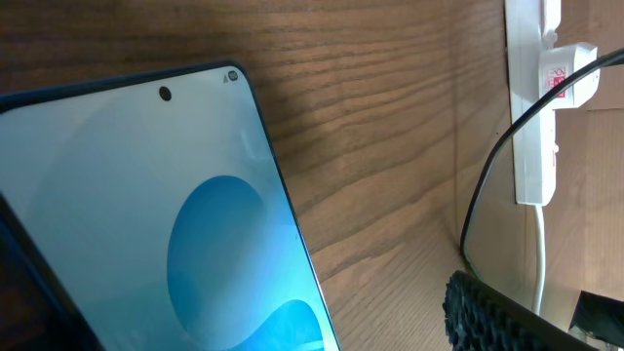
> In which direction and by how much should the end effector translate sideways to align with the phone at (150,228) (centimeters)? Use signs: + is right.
-4.6
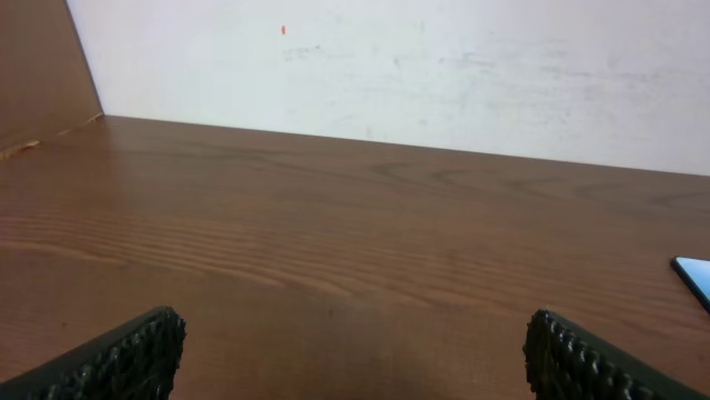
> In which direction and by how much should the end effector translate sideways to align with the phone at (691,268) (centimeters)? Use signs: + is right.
+34.4
